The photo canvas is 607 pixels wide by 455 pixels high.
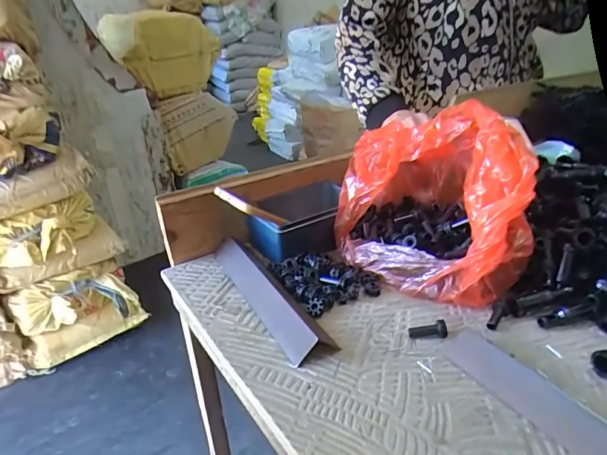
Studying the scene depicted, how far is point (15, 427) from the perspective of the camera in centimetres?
136.2

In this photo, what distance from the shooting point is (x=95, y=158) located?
2.16 m

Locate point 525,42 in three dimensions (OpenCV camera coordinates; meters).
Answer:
(0.459, -0.384, 0.885)

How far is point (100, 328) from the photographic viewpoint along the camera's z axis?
164.6 centimetres

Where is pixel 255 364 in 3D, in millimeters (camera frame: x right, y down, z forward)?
(-46, 131, 408)

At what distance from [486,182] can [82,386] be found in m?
1.55

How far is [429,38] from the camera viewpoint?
2.832 feet

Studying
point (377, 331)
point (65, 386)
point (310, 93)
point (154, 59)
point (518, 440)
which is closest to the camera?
point (518, 440)

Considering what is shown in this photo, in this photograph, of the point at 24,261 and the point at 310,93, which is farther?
the point at 310,93

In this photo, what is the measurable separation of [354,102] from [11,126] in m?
1.13

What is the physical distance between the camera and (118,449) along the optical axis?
49.07 inches

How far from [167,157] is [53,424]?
1328 mm

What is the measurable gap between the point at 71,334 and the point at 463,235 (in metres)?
1.59

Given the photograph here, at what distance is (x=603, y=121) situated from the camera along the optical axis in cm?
80.0

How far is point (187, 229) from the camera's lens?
1.883 ft

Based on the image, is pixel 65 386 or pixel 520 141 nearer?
pixel 520 141

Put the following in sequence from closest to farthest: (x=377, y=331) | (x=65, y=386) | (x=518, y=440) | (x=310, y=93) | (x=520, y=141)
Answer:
(x=518, y=440)
(x=377, y=331)
(x=520, y=141)
(x=65, y=386)
(x=310, y=93)

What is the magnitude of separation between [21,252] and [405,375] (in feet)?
4.79

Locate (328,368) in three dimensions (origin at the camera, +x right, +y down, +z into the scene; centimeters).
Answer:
(2.4, 13.3, 40.3)

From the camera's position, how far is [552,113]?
2.870 feet

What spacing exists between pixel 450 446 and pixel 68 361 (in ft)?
5.47

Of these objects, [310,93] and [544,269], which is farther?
[310,93]

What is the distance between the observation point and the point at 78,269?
1.57 metres
